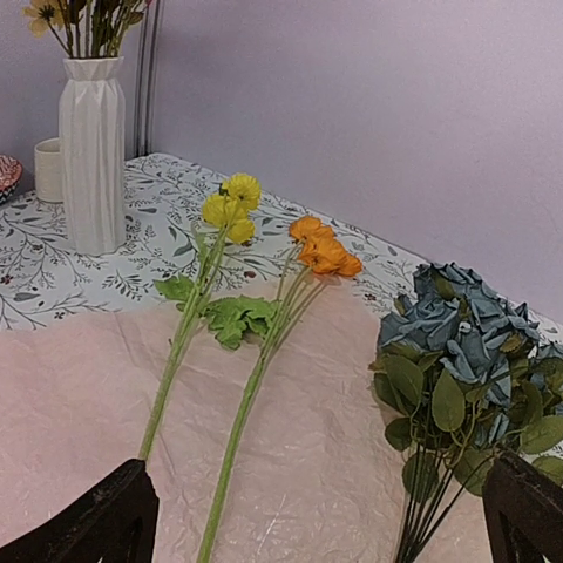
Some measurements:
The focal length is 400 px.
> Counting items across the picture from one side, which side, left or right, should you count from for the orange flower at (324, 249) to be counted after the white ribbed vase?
Left.
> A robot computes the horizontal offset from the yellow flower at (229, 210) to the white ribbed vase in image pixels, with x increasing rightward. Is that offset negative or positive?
Negative.
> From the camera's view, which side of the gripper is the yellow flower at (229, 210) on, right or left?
Left.
